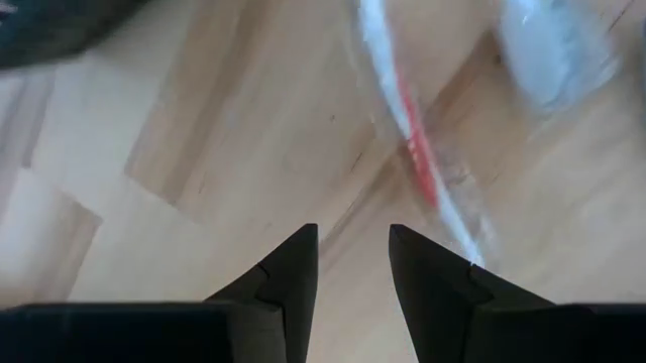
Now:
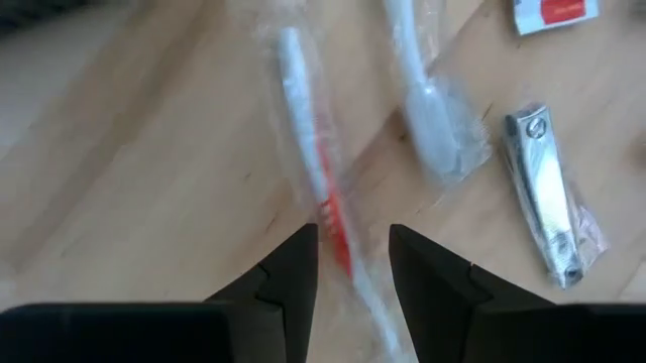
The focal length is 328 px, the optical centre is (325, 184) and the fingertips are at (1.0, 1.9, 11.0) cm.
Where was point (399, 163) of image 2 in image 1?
[494, 89]
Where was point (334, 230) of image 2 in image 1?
[419, 165]
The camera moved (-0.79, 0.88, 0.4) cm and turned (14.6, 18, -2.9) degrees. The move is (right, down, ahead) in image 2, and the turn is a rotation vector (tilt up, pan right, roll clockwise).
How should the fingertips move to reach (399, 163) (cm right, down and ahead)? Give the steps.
Match in image 1: (494, 89)
Lens distortion: small
With the camera's turn undone = (494, 89) rotated by (-14.6, -18, 2.9) degrees = (377, 186)
Parallax in y = 186 - 163 = 23 px
Pixels from centre = 186 - 184 = 2 px
Depth = (focal length * move down - pixels from centre * move ahead) / parallax = (328 * 0.88 - 2 * 0.4) / 23 = (288.64 - 0.8) / 23 = 287.84 / 23 = 12.5 cm
Right of the camera = (x - centre x) * depth / focal length = (399 - 325) * 12.5 / 328 = 2.8 cm
Down from the camera = (y - centre y) * depth / focal length = (163 - 184) * 12.5 / 328 = -0.8 cm
From the fingertips = (right, down, depth) - fingertips = (2.8, -0.8, 12.5) - (1.0, 1.9, 11.0) = (1.8, -2.7, 1.5) cm
Is that point where the fingertips would close? no
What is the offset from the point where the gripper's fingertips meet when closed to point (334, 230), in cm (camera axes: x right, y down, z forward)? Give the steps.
Match in image 1: (419, 165)
Lens distortion: small
With the camera's turn undone = (419, 165) rotated by (-14.6, -18, 2.9) degrees = (312, 251)
Parallax in x = 312 - 334 = -22 px
Pixels from centre = 312 - 325 = -13 px
Depth = (focal length * move right - pixels from centre * move ahead) / parallax = (328 * (-0.79) - (-13) * 0.4) / (-22) = (-259.12 - (-5.2)) / (-22) = -253.92 / (-22) = 11.5 cm
Right of the camera = (x - centre x) * depth / focal length = (334 - 325) * 11.5 / 328 = 0.3 cm
Down from the camera = (y - centre y) * depth / focal length = (230 - 184) * 11.5 / 328 = 1.6 cm
From the fingertips = (right, down, depth) - fingertips = (0.3, 1.6, 11.5) - (1.0, 1.9, 11.0) = (-0.7, -0.3, 0.5) cm
Is that point where the fingertips would close? maybe
